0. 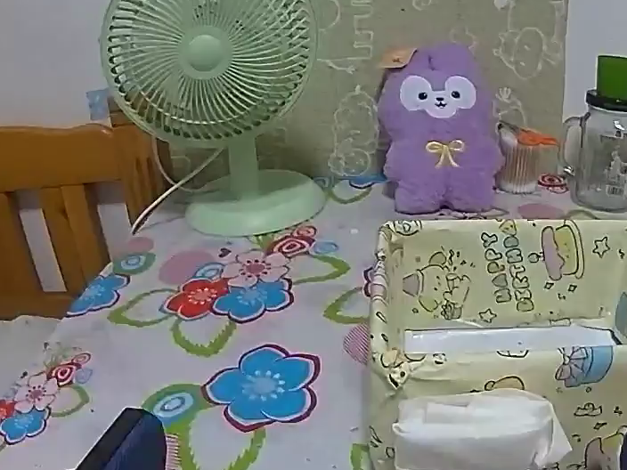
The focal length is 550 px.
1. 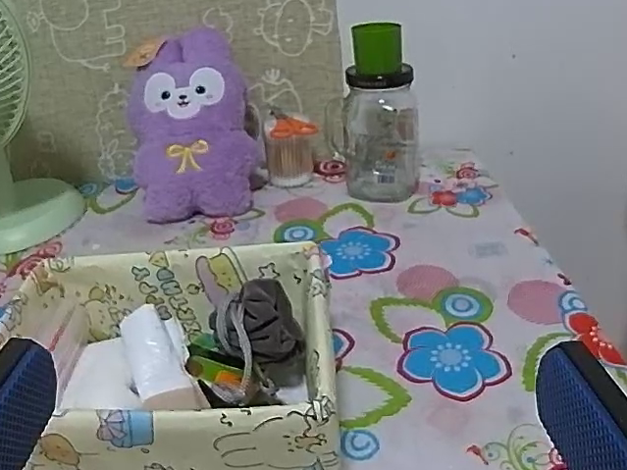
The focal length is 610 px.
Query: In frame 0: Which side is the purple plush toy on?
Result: right
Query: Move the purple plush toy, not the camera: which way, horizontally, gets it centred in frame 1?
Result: right
